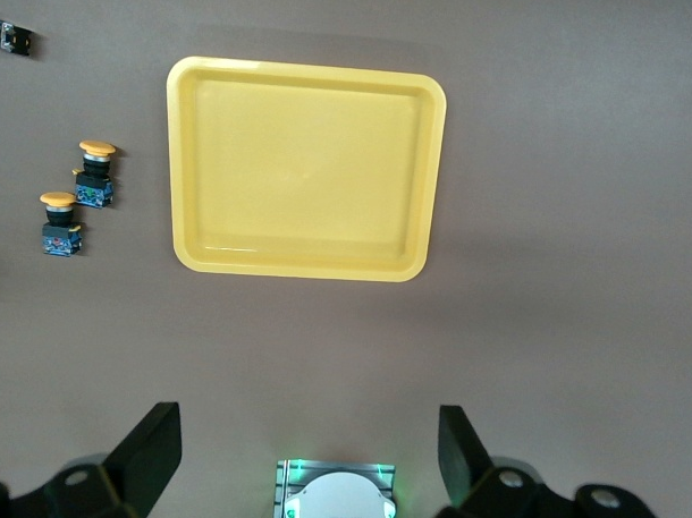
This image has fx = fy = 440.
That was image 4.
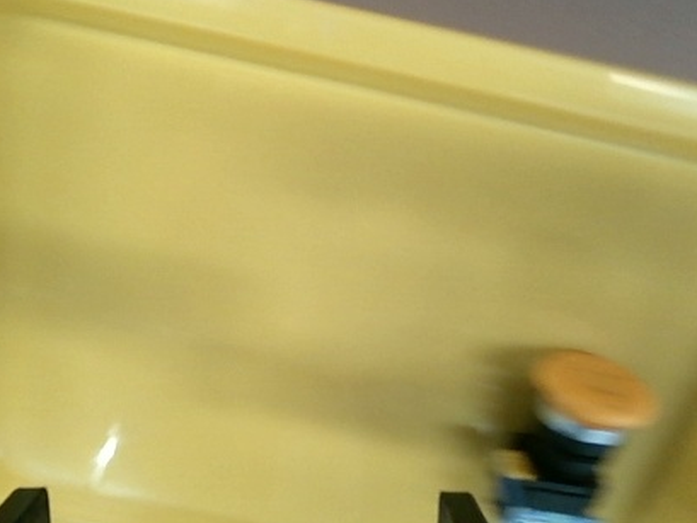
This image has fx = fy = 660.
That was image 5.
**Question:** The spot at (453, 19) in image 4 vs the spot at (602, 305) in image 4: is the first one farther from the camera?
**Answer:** no

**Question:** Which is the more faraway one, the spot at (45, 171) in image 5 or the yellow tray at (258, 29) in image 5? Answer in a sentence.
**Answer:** I think the spot at (45, 171) in image 5.

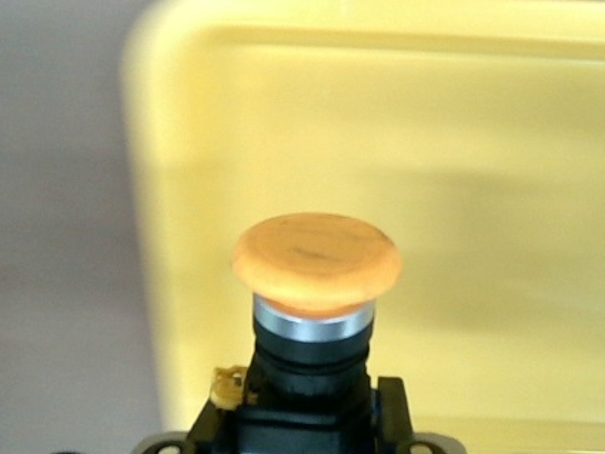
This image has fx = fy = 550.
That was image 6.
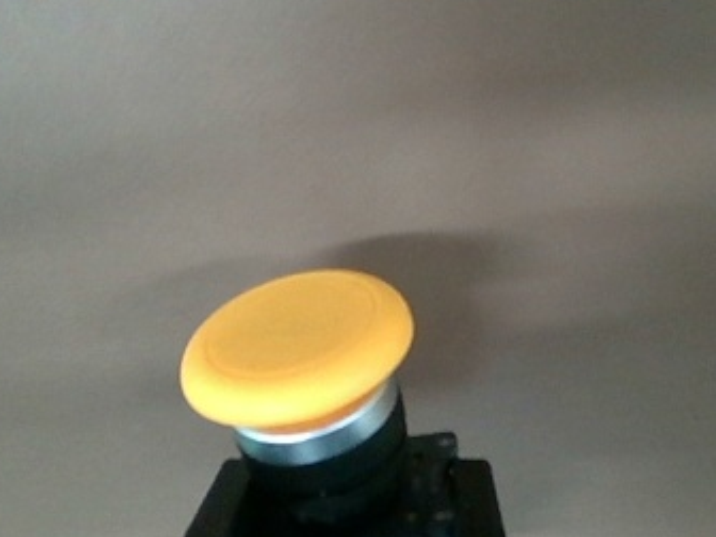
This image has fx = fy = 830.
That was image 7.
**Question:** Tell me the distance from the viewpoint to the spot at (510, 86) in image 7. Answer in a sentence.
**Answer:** The spot at (510, 86) in image 7 sits about 15.8 cm away.

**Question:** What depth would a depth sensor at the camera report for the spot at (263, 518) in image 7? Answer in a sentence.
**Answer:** That's 15.7 cm.

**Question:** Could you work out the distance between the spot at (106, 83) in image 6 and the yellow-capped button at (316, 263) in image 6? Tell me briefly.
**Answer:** About 15.7 cm apart.

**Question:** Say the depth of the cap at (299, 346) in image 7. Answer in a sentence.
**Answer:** I'd estimate 14.9 cm.

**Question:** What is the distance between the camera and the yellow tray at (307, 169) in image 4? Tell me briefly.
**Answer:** 57.1 cm or so.

